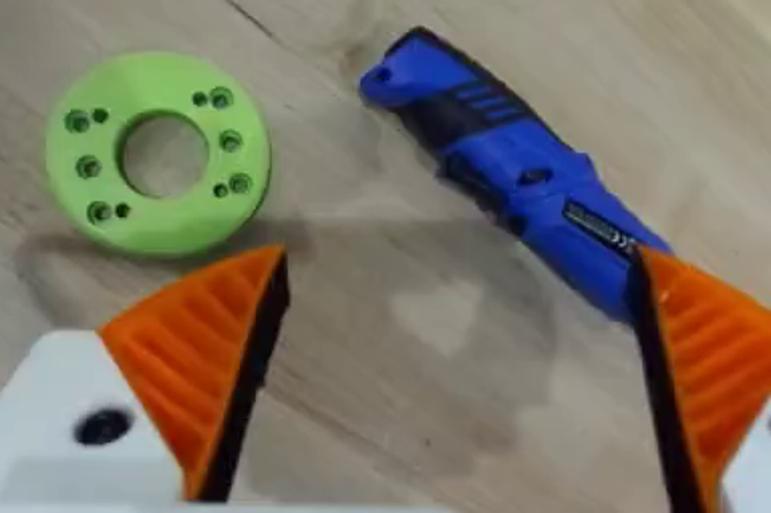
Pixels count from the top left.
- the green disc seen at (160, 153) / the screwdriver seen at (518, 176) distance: 155mm
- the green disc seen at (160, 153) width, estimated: 87mm
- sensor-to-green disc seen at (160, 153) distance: 318mm
